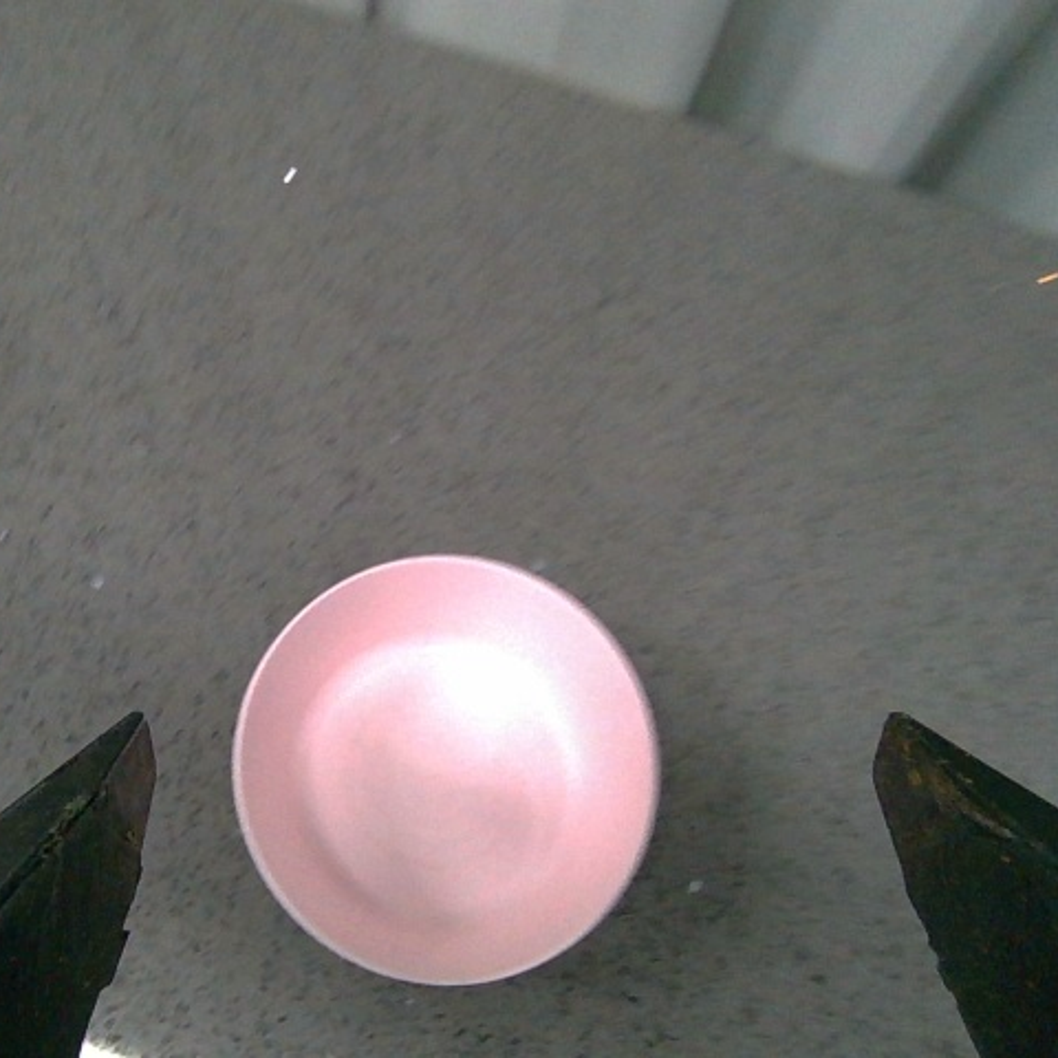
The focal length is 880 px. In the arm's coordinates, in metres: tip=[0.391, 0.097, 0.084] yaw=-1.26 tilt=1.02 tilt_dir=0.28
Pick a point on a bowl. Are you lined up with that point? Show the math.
Bowl: pixel (448, 750)
Going straight down, the gripper lands at: (412, 905)
Gap right in the picture ≈ 0.011 m
Gap up in the picture ≈ 0.049 m
Picture right, in the arm's axes = (cos(yaw), sin(yaw)) = (cos(-1.26), sin(-1.26)) = (0.306, -0.952)
Picture up, in the arm's axes = (-sin(yaw), cos(yaw)) = (0.952, 0.306)
Move = gap right × picture right + gap up × picture up = 0.011 × (0.306, -0.952) + 0.049 × (0.952, 0.306) = (0.050, 0.005) m
Target = tip + move = (0.391, 0.097) + (0.050, 0.005) = (0.441, 0.102) m
Length of the move = √(0.050² + 0.005²) = 0.050 m
Lined up (within 0.02 m)? 0.050 ≥ 0.02, so no
